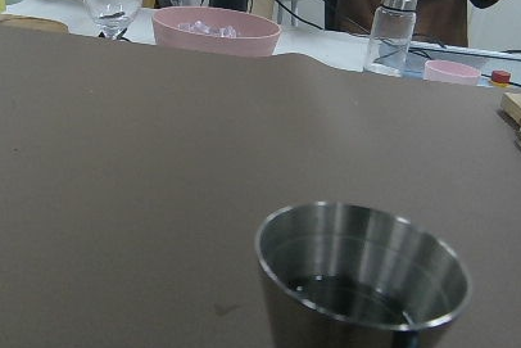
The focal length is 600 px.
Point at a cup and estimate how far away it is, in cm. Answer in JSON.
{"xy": [363, 289], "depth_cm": 15.4}
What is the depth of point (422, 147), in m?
0.506
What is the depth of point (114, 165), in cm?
41.6
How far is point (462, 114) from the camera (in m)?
0.596
